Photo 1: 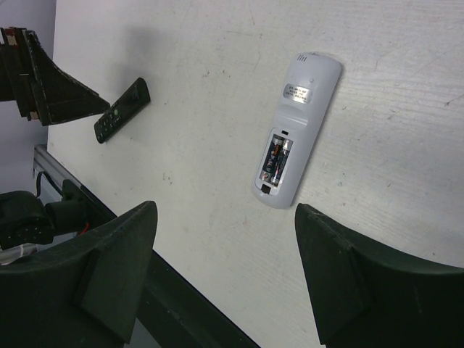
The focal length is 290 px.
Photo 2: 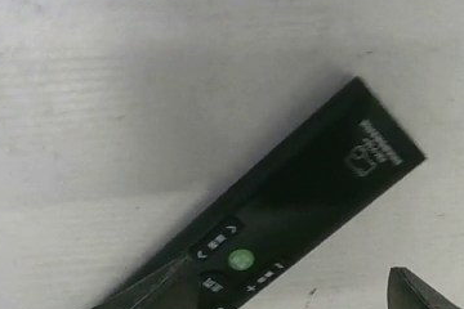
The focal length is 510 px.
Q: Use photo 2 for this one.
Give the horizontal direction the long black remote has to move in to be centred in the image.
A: Left
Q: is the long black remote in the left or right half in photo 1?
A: Left
